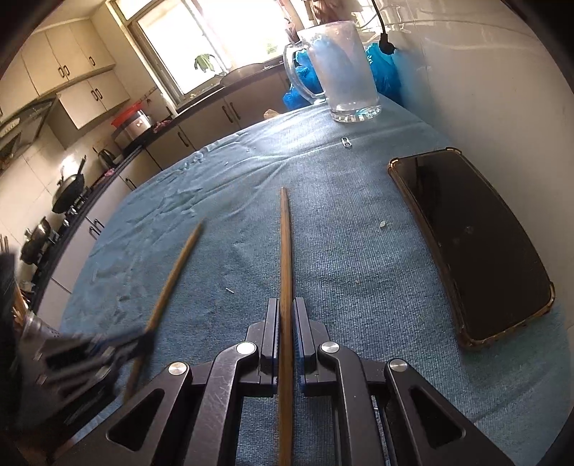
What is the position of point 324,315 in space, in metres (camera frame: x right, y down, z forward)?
(0.024, 0.039, 0.121)

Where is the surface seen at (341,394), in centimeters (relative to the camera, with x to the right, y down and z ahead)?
(1.9, 4.6, 5.6)

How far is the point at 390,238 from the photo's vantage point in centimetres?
13.5

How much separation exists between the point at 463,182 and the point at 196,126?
1.50m

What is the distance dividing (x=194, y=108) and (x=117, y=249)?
1.24 metres

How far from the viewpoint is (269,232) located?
0.18 metres

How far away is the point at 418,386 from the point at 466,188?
0.14m

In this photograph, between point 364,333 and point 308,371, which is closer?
point 308,371

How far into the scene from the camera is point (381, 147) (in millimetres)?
198

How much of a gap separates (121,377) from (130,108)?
6.938 ft

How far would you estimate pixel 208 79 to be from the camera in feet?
4.67

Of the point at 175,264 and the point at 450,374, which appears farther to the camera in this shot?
the point at 175,264

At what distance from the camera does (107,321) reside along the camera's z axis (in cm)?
20.1

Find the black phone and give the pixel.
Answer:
[474,251]

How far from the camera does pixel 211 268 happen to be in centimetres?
18.3

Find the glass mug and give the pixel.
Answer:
(341, 75)

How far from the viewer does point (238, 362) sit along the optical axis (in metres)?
0.07

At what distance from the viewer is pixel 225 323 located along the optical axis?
0.469 ft

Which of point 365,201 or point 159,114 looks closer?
point 365,201
